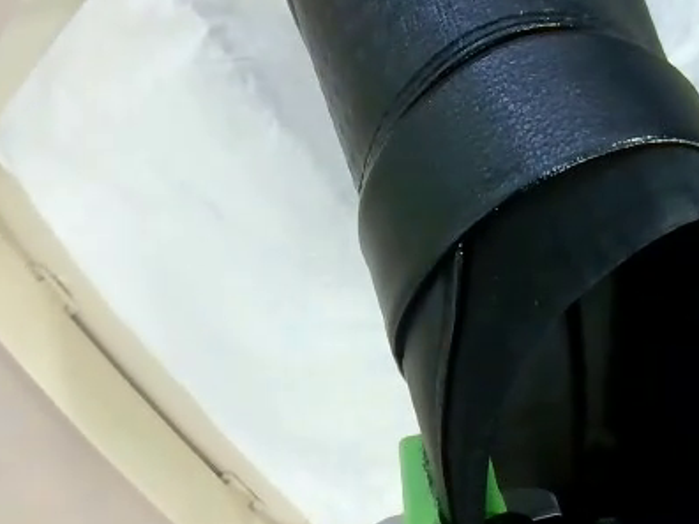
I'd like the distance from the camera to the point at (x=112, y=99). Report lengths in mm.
250 mm.

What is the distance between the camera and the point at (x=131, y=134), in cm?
26 cm.

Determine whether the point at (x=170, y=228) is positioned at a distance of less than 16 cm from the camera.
No.

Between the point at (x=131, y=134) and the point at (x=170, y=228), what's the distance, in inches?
2 in.

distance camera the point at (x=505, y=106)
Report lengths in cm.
9 cm.

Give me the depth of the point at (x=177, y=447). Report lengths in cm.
38 cm.

